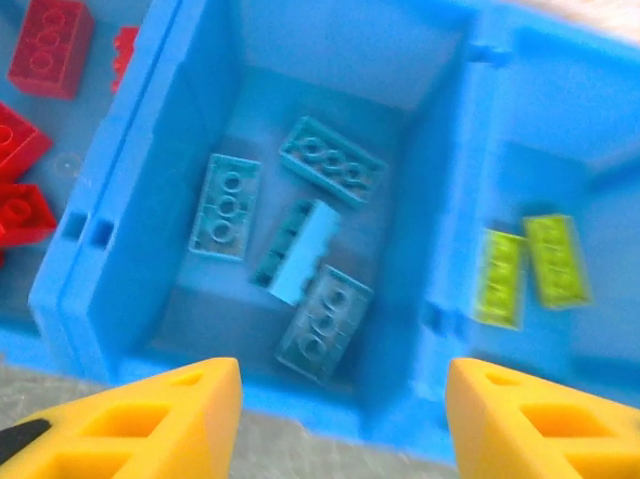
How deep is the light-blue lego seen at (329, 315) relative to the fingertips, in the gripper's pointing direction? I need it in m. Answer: 0.141
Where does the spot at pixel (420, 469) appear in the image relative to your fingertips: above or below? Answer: below
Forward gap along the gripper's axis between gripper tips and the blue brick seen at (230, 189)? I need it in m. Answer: 0.181
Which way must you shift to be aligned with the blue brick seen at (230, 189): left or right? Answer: left
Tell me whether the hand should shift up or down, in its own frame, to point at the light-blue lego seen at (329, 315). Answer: down
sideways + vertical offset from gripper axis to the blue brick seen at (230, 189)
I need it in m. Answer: left by 0.072 and down by 0.028
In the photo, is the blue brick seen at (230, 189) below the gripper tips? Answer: no
